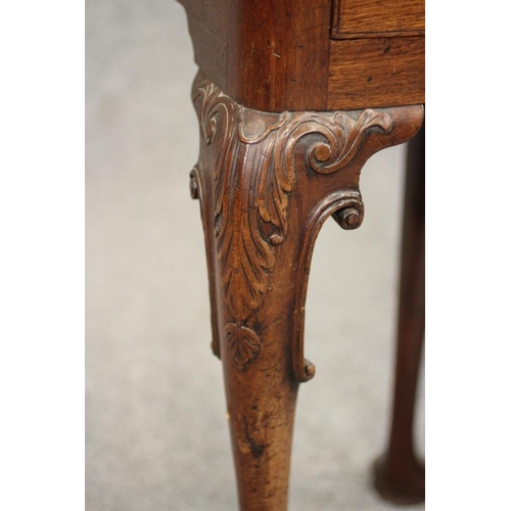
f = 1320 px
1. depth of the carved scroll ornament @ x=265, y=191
105.2cm.
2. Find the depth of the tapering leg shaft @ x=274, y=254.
107.5cm.
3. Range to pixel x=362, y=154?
107.9cm.
